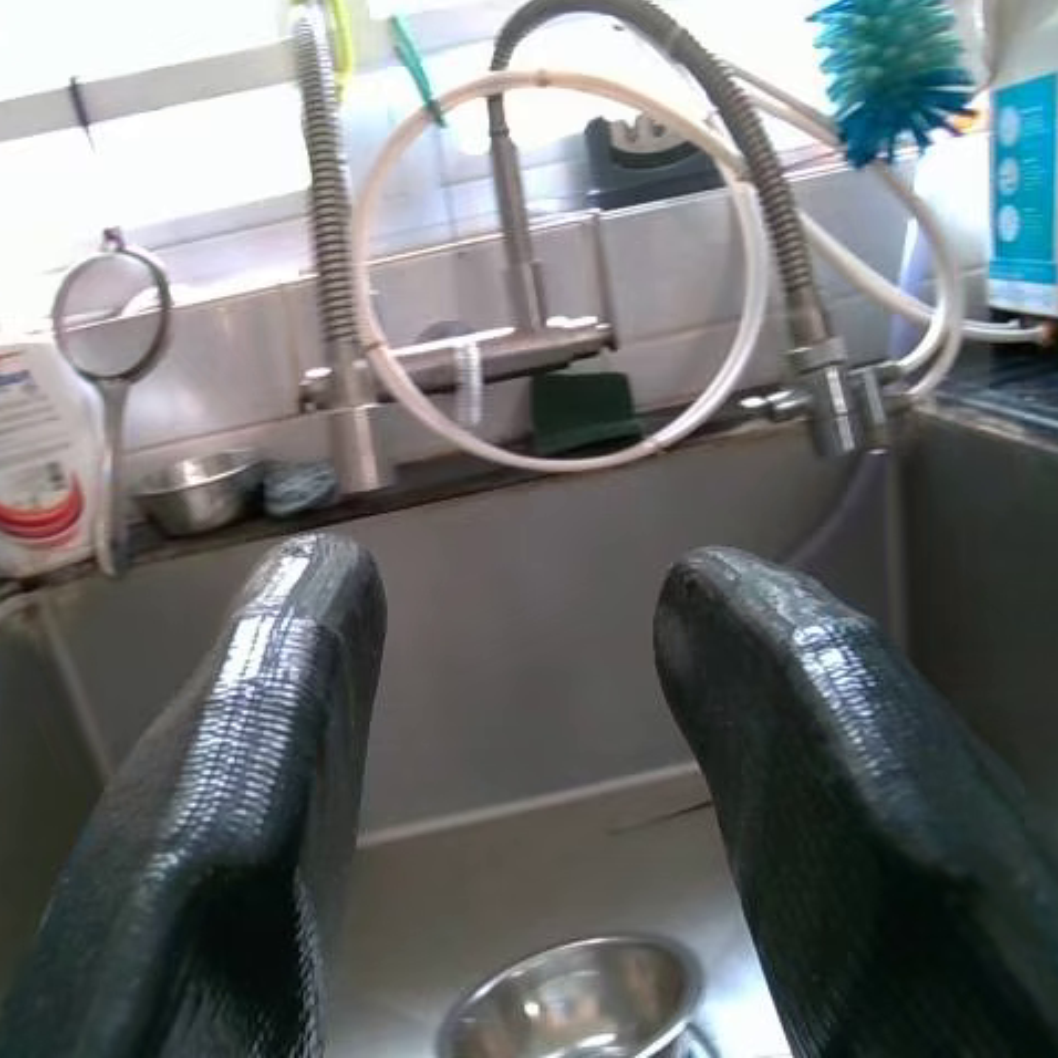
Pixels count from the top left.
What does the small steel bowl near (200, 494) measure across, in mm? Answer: roughly 70 mm
